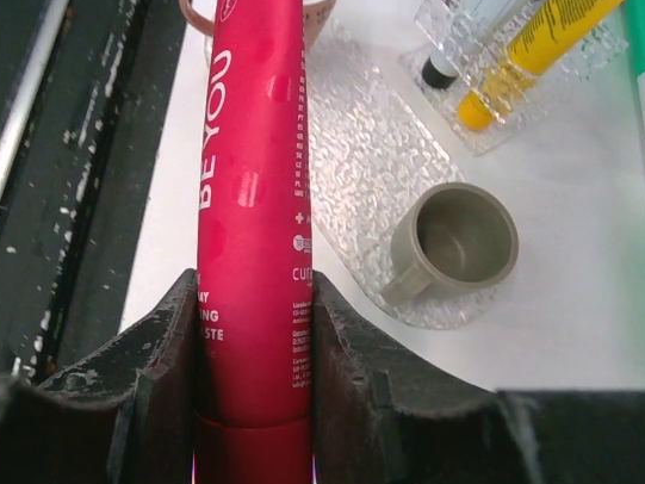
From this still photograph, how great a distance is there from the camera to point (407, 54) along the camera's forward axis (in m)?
0.418

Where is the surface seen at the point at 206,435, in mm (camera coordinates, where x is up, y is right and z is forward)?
(-41, -25, 108)

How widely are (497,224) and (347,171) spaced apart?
10.6 cm

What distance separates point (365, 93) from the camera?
0.395 metres

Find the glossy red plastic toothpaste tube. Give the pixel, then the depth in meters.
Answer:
(254, 154), 0.110 meters

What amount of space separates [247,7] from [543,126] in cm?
37.0

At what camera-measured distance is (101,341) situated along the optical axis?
291 mm

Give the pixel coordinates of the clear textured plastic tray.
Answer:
(361, 142)

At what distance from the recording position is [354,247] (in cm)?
35.0

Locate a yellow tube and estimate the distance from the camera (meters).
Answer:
(553, 23), 0.312 meters

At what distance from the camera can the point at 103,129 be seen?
33.2 centimetres

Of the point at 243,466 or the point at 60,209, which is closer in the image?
the point at 243,466

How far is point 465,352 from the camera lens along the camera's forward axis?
347 mm

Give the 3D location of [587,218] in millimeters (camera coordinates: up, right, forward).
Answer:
(18, 197, 409)

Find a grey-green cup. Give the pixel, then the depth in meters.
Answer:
(456,239), 0.352 meters

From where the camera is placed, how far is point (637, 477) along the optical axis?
3.3 centimetres

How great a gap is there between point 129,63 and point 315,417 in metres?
0.327

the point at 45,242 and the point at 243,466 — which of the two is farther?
the point at 45,242

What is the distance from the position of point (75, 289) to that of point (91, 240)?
0.106 feet

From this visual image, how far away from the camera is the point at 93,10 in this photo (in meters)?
0.358

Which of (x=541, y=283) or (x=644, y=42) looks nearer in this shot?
(x=541, y=283)
